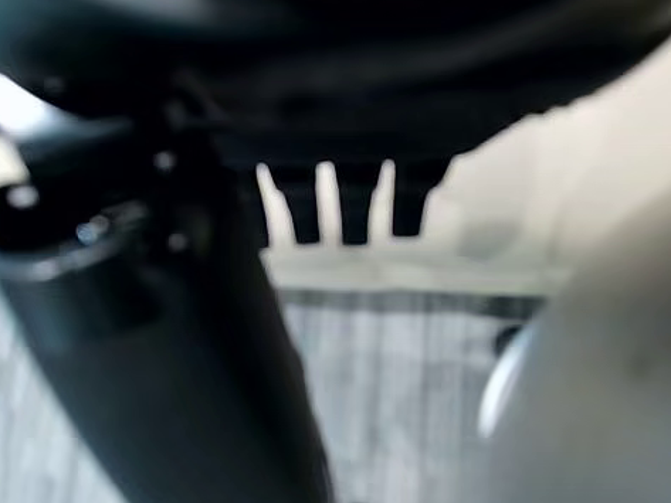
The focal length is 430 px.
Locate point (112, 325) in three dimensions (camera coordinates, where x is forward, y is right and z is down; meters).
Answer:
(0.064, -0.033, 0.011)

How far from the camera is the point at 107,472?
0.077 metres

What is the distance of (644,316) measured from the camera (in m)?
0.103

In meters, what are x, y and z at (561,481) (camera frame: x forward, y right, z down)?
(0.091, 0.049, 0.050)

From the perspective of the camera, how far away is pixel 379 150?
0.070 metres

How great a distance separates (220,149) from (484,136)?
1.69 inches

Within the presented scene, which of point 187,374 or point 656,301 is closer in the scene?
point 187,374

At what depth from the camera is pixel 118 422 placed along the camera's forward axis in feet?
0.234

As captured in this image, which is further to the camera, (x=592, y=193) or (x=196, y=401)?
(x=592, y=193)

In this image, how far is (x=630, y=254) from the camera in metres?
0.194

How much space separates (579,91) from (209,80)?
0.167ft

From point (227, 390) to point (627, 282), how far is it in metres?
0.179

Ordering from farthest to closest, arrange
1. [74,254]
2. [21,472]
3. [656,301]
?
[21,472], [656,301], [74,254]

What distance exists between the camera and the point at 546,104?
0.061 m

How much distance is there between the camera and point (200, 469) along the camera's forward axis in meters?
0.077

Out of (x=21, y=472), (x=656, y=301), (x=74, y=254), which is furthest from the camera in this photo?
(x=21, y=472)

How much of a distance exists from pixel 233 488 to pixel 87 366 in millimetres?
35

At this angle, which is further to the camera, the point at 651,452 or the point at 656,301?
the point at 656,301

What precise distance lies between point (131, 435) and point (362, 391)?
0.688 metres

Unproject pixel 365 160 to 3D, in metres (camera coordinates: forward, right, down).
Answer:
(0.073, 0.005, -0.016)

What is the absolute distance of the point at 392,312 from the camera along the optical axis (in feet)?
2.344

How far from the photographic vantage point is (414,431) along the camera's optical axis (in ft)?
2.222
